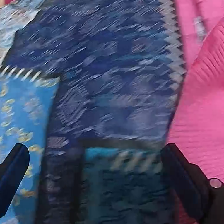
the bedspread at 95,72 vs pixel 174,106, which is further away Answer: bedspread at 95,72
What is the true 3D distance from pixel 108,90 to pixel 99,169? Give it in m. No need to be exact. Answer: 0.06
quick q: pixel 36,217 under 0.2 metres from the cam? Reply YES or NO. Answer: YES.
